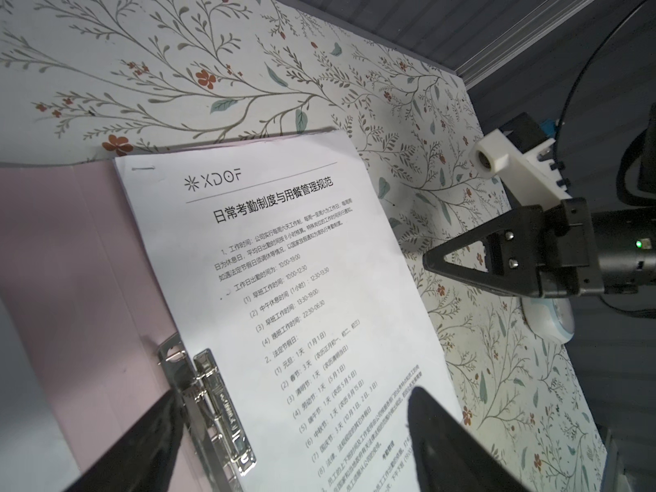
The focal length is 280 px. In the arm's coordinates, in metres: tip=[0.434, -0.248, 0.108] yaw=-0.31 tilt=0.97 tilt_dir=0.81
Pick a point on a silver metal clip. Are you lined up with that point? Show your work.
Silver metal clip: pixel (224, 449)
Going straight down, the gripper lands at: (214, 388)
Gap right in the picture ≈ 0.009 m
Gap up in the picture ≈ -0.030 m
Picture right, in the arm's axes = (cos(yaw), sin(yaw)) = (cos(-0.31), sin(-0.31)) = (0.952, -0.305)
Picture up, in the arm's axes = (-sin(yaw), cos(yaw)) = (0.305, 0.952)
Move = gap right × picture right + gap up × picture up = 0.009 × (0.952, -0.305) + (-0.030) × (0.305, 0.952) = (-0.001, -0.031) m
New position = tip + move = (0.434, -0.248) + (-0.001, -0.031) = (0.433, -0.279) m
Length of the move = √((-0.001)² + (-0.031)²) = 0.031 m
Lined up (within 0.02 m)? 0.031 ≥ 0.02, so no
